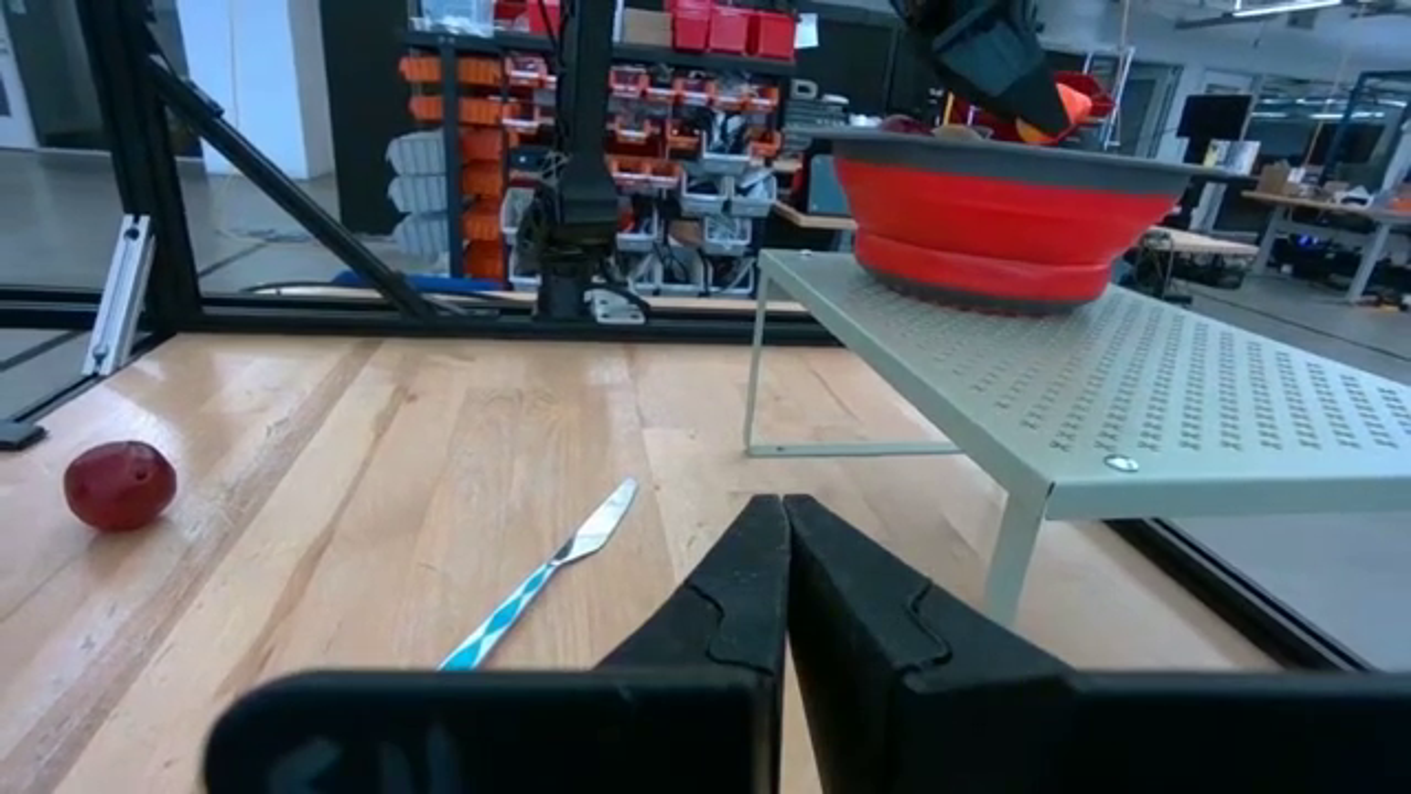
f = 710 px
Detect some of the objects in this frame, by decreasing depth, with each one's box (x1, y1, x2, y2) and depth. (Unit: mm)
1. black monitor: [1177, 95, 1254, 141]; 4938 mm
2. grey storage bin: [392, 212, 448, 258]; 2831 mm
3. grey storage bin: [388, 174, 448, 214]; 2766 mm
4. orange storage bin: [463, 163, 505, 196]; 2731 mm
5. grey storage bin: [386, 130, 445, 174]; 2709 mm
6. orange storage bin: [461, 128, 503, 163]; 2661 mm
7. grey storage bin: [701, 216, 752, 256]; 2450 mm
8. grey storage bin: [679, 170, 730, 216]; 2394 mm
9. grey storage bin: [728, 172, 778, 218]; 2392 mm
10. red storage bin: [747, 11, 796, 60]; 2267 mm
11. blue and white knife: [441, 476, 637, 670]; 415 mm
12. red apple: [64, 441, 176, 532]; 367 mm

